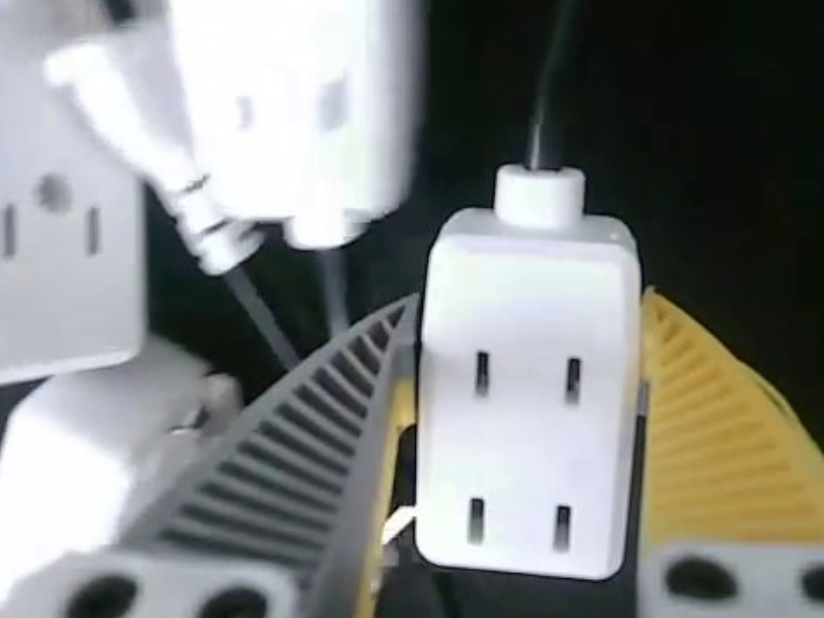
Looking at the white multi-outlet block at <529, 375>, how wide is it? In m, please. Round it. 0.03 m
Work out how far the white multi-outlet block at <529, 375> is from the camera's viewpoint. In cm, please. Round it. 11 cm
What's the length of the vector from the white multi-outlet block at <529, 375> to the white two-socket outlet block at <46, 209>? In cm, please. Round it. 7 cm
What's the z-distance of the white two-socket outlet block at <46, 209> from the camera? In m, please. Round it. 0.11 m
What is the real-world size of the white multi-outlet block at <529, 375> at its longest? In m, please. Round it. 0.05 m
